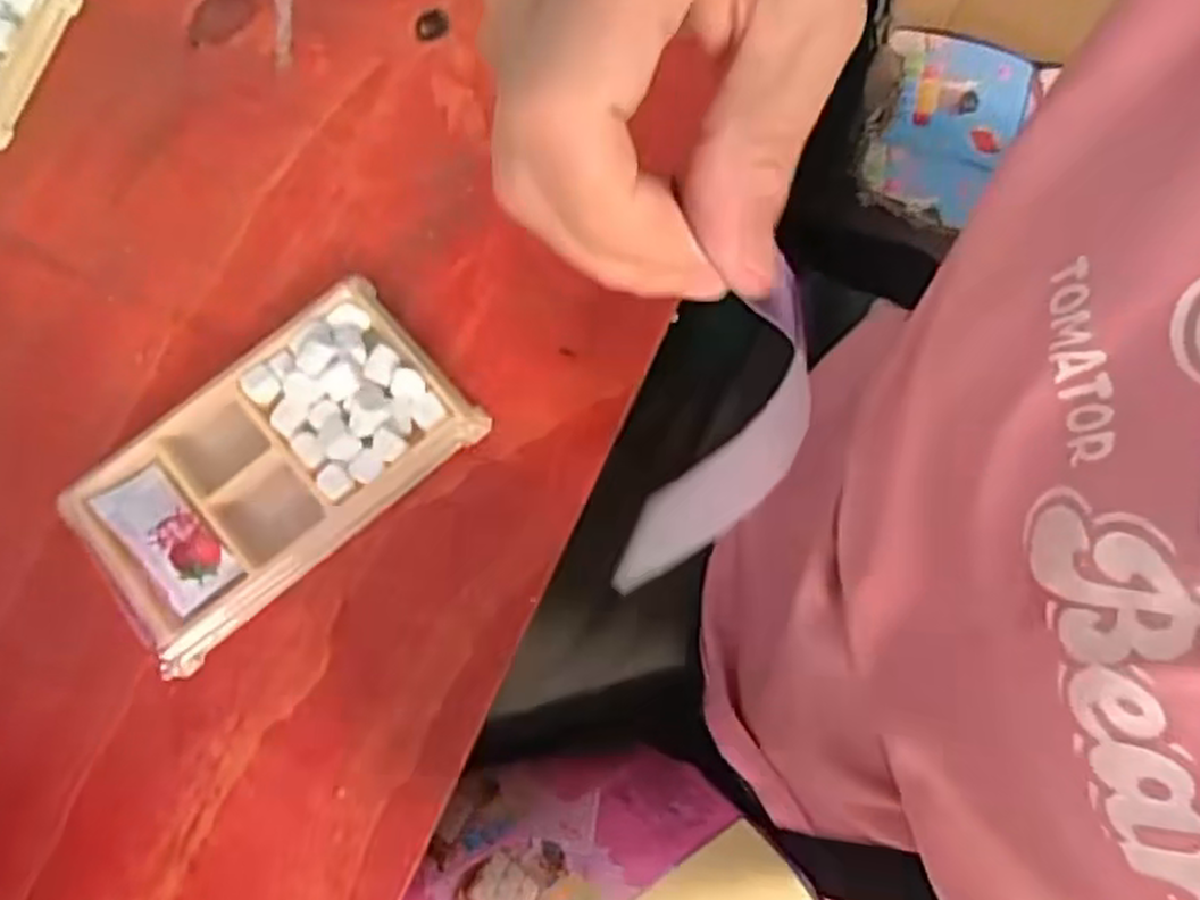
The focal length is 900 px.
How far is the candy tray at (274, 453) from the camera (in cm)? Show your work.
Endpoints: (119, 601), (425, 353)
True size ≈ 14.1 cm
Apparent size = √((425 − 119)² + (601 − 353)²) = 394 px
Depth = focal length × true size ÷ apparent size = 900 × 14.1 ÷ 394 = 32.2 cm
